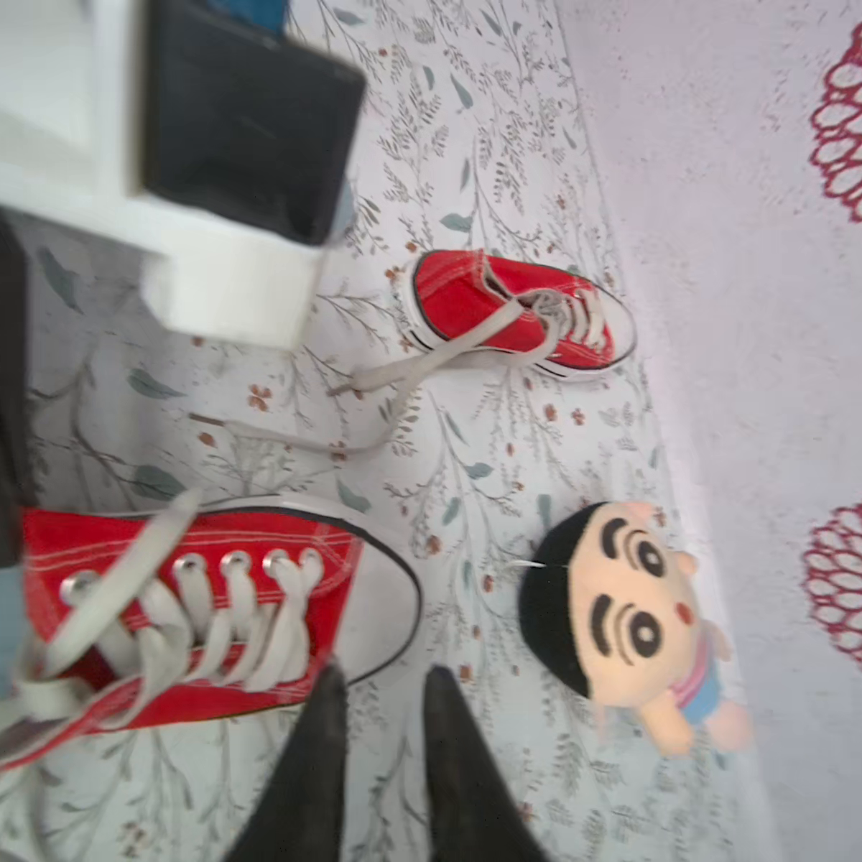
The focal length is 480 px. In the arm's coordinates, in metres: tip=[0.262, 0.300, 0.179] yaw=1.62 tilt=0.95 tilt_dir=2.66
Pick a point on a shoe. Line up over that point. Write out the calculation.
Shoe: pixel (177, 615)
Going straight down, the gripper lands at: (233, 650)
Gap right in the image ≈ -0.022 m
Gap up in the image ≈ 0.012 m
Image right, in the arm's axes = (cos(yaw), sin(yaw)) = (cos(1.62), sin(1.62)) = (-0.049, 0.999)
Image up, in the arm's axes = (-sin(yaw), cos(yaw)) = (-0.999, -0.049)
Move = gap right * image right + gap up * image up = -0.022 * (-0.049, 0.999) + 0.012 * (-0.999, -0.049) = (-0.011, -0.023) m
New position = tip + move = (0.262, 0.300) + (-0.011, -0.023) = (0.251, 0.277) m
Distance to move = sqrt((-0.011)^2 + (-0.023)^2) = 0.025 m
Lined up already (within 0.02 m)? 0.025 >= 0.02, so no
